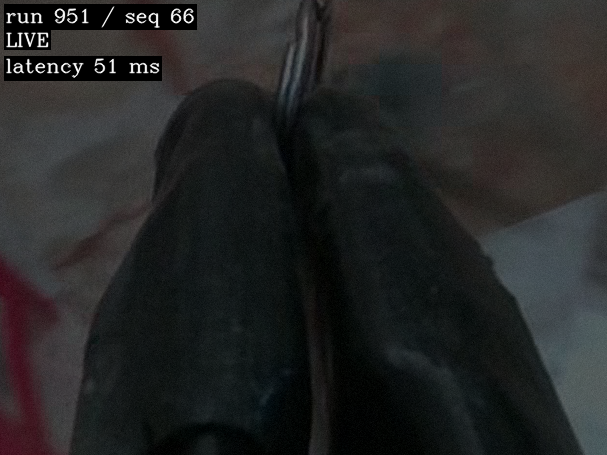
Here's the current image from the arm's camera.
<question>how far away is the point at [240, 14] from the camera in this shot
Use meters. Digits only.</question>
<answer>0.463</answer>
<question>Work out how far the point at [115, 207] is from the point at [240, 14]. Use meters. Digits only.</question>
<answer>0.169</answer>
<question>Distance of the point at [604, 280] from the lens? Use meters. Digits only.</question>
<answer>0.929</answer>
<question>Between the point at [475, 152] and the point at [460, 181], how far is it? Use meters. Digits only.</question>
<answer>0.029</answer>
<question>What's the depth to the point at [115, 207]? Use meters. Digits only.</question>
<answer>0.543</answer>
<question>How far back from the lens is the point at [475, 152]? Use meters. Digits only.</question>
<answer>0.609</answer>
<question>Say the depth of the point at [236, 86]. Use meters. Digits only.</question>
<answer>0.086</answer>
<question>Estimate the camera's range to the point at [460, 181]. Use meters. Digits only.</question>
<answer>0.626</answer>
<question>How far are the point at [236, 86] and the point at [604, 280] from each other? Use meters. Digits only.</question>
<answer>0.917</answer>
